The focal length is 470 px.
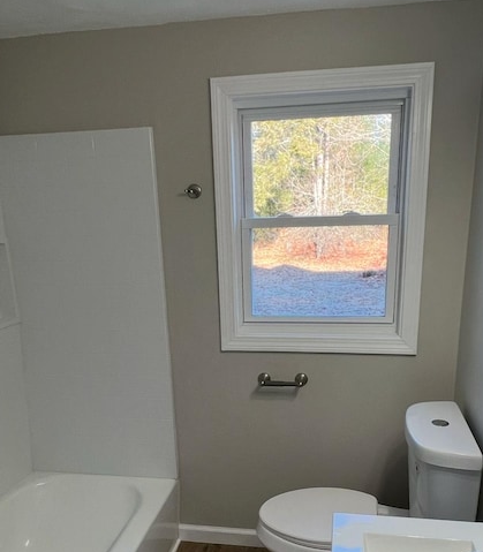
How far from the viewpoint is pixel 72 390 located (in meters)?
2.23

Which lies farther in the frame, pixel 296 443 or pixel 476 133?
pixel 296 443

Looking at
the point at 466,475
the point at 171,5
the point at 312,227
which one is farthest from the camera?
the point at 312,227

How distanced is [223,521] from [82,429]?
83cm

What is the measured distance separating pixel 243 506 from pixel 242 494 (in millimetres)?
65

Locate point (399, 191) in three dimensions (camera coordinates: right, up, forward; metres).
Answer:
(0.66, 0.35, 1.98)

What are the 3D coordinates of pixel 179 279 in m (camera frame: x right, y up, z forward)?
(-0.27, -0.02, 2.07)

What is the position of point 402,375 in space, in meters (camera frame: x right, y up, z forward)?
(0.69, -0.43, 1.97)

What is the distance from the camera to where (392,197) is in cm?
199

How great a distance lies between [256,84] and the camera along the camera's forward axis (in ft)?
6.16

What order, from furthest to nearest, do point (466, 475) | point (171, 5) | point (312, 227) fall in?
point (312, 227)
point (171, 5)
point (466, 475)

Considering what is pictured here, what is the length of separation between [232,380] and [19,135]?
4.64 feet

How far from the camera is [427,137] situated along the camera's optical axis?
5.89ft

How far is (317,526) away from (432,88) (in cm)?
168

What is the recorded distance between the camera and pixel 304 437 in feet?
6.90

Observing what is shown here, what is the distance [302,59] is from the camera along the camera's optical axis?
1.84 meters

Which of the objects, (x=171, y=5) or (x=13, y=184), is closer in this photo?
(x=171, y=5)

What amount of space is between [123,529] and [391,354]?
4.45ft

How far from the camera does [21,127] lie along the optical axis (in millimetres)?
2080

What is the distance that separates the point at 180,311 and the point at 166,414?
0.50 meters

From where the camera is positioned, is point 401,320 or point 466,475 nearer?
point 466,475

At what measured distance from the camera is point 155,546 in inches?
77.5

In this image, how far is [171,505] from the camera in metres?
2.17
